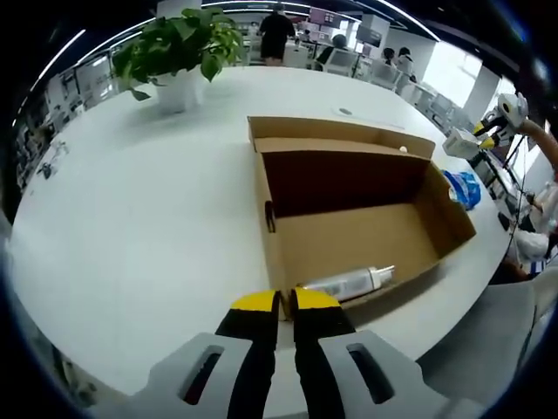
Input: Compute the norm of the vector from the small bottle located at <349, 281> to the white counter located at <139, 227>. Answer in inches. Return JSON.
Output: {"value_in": 11.1}
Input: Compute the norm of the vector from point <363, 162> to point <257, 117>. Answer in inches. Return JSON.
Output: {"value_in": 7.7}
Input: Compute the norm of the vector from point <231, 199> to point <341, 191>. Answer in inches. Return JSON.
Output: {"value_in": 6.1}
